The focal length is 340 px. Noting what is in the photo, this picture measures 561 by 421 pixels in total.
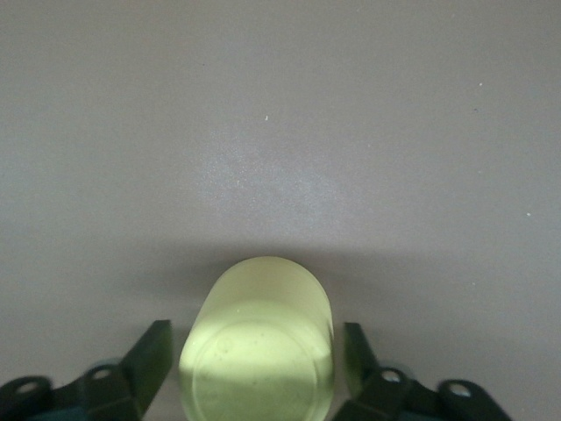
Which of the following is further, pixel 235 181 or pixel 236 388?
pixel 235 181

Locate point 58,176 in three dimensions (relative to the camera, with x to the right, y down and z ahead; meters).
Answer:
(-0.138, -0.022, 0.207)

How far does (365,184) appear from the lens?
203mm

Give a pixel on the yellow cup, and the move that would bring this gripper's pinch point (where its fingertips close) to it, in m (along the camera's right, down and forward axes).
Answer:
(258, 346), offset (0.002, -0.014, -0.049)

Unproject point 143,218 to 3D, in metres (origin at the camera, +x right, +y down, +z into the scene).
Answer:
(-0.084, 0.004, 0.205)

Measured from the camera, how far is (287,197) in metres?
0.204

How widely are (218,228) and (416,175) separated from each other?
12.3cm

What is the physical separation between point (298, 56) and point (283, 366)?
176 mm

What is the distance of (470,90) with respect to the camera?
20.5 cm

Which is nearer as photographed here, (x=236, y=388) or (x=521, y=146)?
(x=236, y=388)

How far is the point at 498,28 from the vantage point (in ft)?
0.681

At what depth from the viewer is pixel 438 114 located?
0.205 m

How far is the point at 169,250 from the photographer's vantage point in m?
0.203

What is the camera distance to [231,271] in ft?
0.602

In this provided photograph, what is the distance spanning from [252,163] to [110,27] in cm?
12.6

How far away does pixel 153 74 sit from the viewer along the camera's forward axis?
21.0 centimetres

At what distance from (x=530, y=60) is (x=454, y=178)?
3.46 inches
